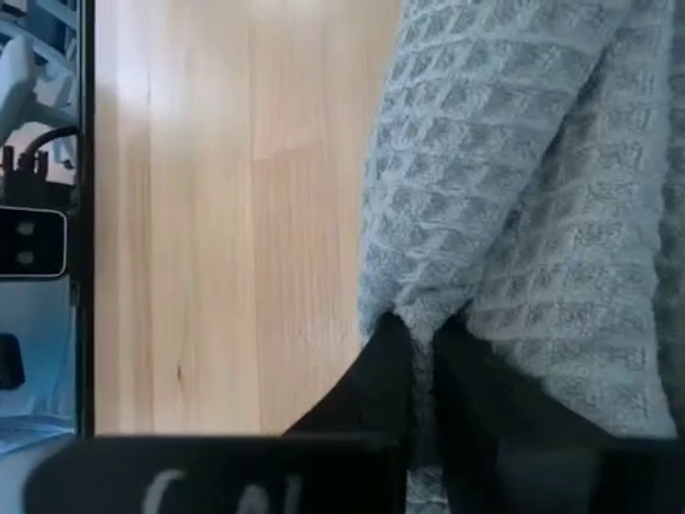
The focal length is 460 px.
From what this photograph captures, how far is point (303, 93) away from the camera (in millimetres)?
132

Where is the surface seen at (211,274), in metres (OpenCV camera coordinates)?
(-0.047, 0.006, 0.172)

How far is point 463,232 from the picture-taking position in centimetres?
9.7

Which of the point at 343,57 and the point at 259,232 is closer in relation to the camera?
the point at 343,57

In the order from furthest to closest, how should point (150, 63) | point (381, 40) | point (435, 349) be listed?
point (150, 63) → point (381, 40) → point (435, 349)

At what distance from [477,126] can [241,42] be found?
0.10 metres

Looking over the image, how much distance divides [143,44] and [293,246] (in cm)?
13.6

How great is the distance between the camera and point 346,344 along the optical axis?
122 millimetres

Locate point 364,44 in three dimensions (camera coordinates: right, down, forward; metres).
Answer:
(0.006, -0.052, 0.115)

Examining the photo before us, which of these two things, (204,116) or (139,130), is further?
(139,130)

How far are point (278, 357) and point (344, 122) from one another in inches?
2.85

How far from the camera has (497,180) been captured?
94 millimetres

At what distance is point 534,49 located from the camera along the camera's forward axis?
0.08 m

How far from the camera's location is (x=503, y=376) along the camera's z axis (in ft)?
0.23

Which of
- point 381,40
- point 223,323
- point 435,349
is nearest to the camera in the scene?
point 435,349

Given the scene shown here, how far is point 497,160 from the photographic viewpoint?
0.09 metres

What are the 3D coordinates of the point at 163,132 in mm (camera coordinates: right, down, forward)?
(-74, -52, 197)

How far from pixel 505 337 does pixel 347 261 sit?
0.150ft

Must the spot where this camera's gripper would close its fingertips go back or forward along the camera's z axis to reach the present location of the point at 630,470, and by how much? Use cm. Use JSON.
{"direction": "back", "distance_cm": 7.4}

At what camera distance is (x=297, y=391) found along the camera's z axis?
13.8cm

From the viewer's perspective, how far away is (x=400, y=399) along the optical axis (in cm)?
6.4

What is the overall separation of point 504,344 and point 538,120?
45 millimetres

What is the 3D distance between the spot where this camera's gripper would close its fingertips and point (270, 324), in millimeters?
56

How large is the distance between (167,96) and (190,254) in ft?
0.22

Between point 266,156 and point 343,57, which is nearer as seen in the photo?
point 343,57

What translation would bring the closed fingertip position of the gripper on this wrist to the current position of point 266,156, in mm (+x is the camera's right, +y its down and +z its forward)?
(-42, -50, 38)

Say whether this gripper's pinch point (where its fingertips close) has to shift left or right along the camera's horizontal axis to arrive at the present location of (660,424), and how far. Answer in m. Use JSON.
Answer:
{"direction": "right", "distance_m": 0.037}
